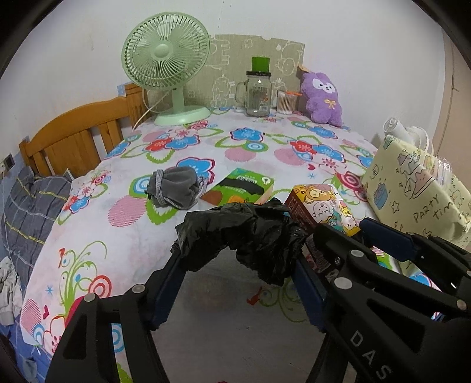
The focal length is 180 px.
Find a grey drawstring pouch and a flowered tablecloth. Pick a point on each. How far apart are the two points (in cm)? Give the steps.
Grey drawstring pouch: pixel (174, 188), depth: about 18.2 cm
Flowered tablecloth: pixel (141, 224), depth: about 18.3 cm
Difference in the image plane: about 5.6 cm
Depth difference = 18.3 - 18.2 = 0.1 cm
Straight-line distance = sqrt(difference in the image plane^2 + depth difference^2) = sqrt(5.6^2 + 0.1^2) = 5.6 cm
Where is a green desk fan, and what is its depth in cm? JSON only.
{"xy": [166, 65], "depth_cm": 29.6}
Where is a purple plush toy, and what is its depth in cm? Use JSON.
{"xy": [322, 99], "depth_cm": 45.6}
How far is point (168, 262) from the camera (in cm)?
9.6
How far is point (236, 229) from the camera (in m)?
0.101
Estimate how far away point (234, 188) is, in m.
0.185
